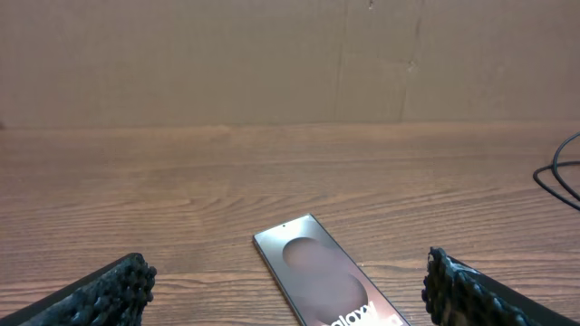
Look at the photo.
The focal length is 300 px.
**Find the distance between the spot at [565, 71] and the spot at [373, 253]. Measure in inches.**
25.5

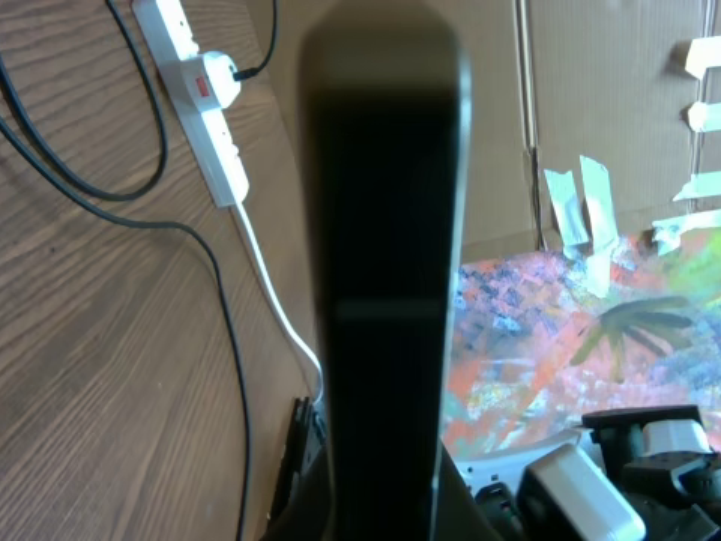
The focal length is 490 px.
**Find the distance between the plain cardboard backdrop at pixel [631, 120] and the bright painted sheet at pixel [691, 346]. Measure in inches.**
24.4

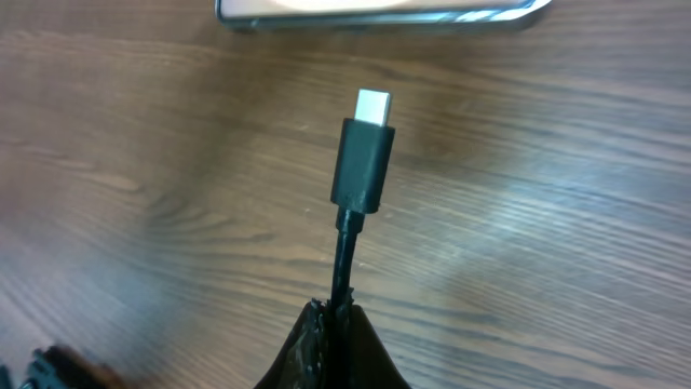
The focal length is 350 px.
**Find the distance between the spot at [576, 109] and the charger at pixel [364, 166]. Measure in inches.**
8.1

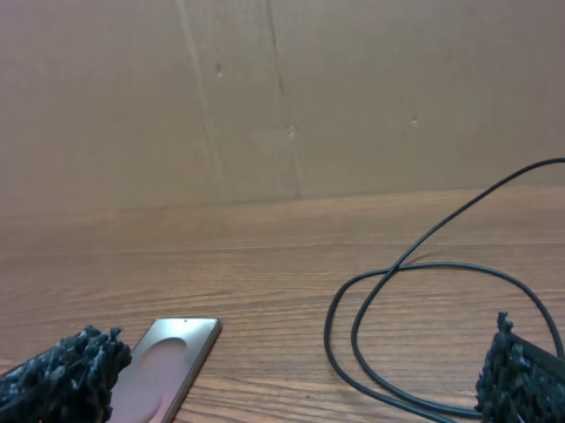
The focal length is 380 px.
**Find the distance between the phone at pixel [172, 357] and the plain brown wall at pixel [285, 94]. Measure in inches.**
16.2

